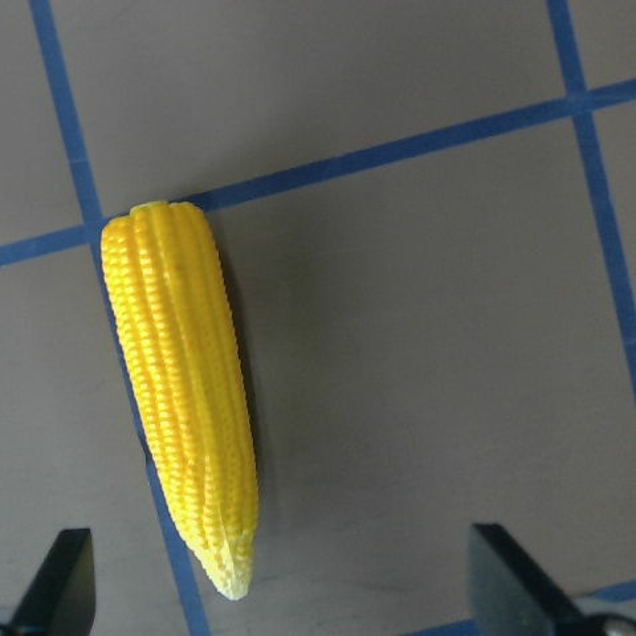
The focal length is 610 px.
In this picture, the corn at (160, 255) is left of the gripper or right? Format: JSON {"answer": "left"}
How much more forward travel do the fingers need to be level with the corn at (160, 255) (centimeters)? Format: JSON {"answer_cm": 10.9}
